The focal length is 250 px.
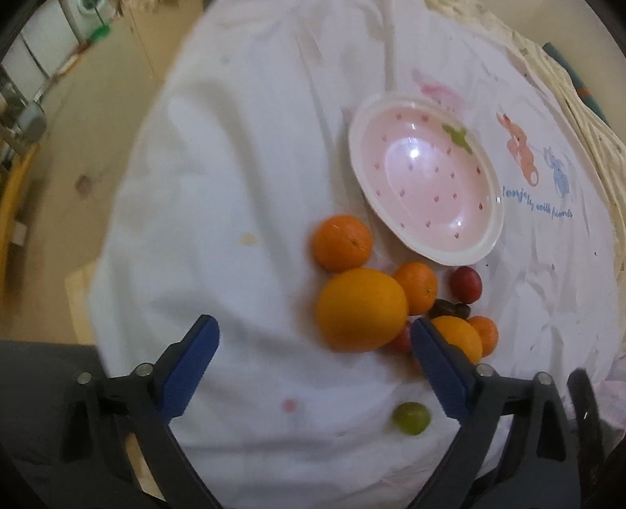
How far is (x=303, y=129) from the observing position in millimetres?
203

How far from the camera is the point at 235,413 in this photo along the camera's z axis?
5.41 inches

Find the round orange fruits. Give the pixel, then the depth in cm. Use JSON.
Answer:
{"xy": [362, 309], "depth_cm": 14.3}

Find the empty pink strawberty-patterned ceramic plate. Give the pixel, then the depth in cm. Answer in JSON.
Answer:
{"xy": [360, 154], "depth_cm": 20.3}

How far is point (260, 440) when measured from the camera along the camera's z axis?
0.136m

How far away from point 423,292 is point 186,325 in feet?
0.574

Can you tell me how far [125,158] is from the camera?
18.7 centimetres

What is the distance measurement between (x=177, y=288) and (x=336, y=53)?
1.033 feet

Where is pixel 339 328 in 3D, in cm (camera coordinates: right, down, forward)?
(1.7, 4.7, 15.0)

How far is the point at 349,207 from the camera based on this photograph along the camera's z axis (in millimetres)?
201

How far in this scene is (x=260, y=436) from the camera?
0.137 m

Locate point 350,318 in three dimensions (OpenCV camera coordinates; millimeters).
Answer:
(23, 39, 145)

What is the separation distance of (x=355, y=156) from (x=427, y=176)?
0.320ft

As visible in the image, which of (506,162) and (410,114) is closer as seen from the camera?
(410,114)

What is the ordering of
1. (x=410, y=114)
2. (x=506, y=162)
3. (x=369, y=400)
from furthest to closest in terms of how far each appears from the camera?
1. (x=506, y=162)
2. (x=410, y=114)
3. (x=369, y=400)

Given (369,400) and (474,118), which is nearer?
(369,400)

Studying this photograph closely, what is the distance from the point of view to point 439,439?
0.159 meters

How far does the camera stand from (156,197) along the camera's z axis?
0.537ft

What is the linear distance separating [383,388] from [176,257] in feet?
0.618
